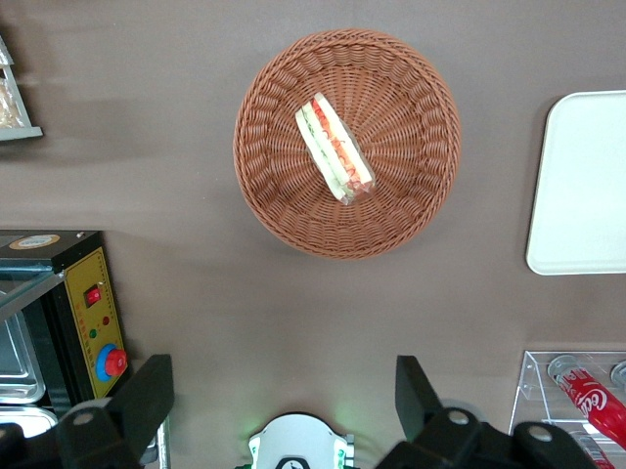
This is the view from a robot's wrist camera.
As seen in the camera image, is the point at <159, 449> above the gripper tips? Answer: No.
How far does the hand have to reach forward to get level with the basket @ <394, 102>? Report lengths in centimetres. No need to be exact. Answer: The forward offset of the basket @ <394, 102> from the gripper's fingertips along the approach axis is 38 centimetres.
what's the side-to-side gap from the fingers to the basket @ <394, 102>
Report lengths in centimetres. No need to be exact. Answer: In the left-right direction, the basket @ <394, 102> is displaced from the claw by 12 centimetres right.
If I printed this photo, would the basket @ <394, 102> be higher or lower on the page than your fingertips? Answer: The basket @ <394, 102> is higher in the photo.
